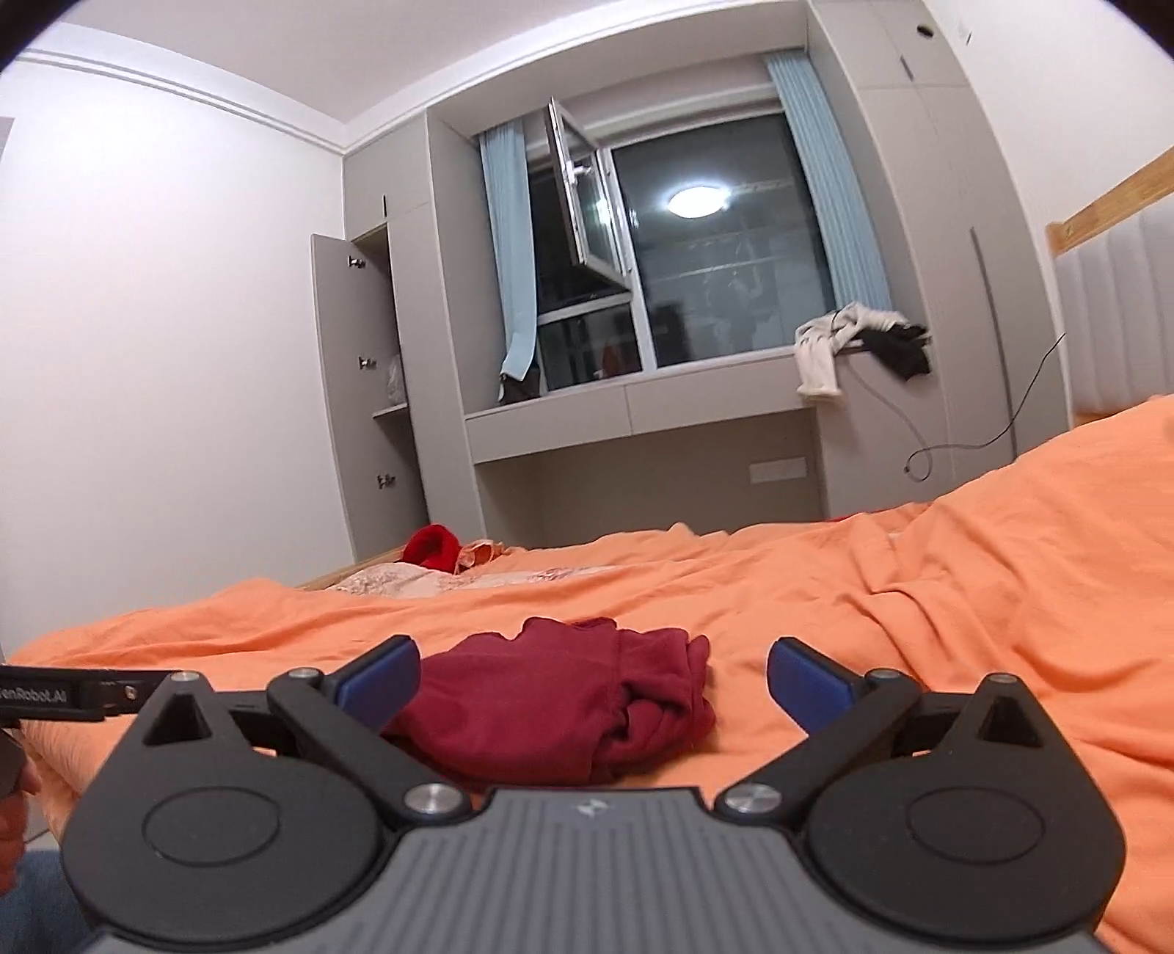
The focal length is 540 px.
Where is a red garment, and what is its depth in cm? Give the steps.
Pixel: (434, 548)
Edge pixels: (409, 540), (460, 553)
Apparent size = √((460 − 409)² + (553 − 540)²) = 53 px
Physical size ≈ 16.4 cm
Distance from the camera = focal length × physical size ÷ apparent size = 540 × 16.4 ÷ 53 = 167.1 cm
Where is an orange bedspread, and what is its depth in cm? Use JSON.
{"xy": [1041, 571], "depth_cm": 34.5}
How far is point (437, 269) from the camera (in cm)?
218.5
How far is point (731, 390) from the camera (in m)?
1.89
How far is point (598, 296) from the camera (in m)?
2.69
